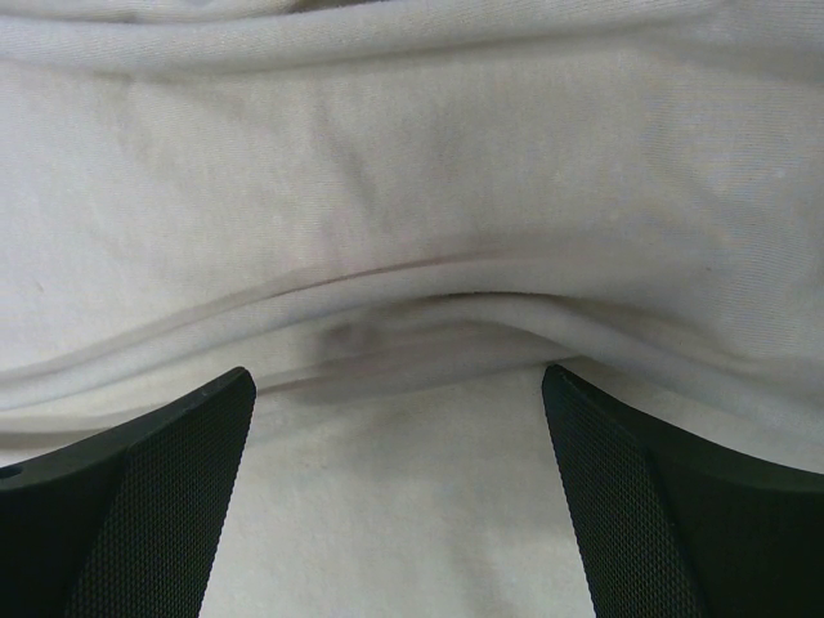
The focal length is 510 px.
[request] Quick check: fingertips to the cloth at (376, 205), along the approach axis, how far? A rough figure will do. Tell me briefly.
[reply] Roughly 0.04 m ahead of the tips.
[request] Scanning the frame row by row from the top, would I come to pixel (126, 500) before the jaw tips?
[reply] No.
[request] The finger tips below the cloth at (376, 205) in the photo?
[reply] Yes.
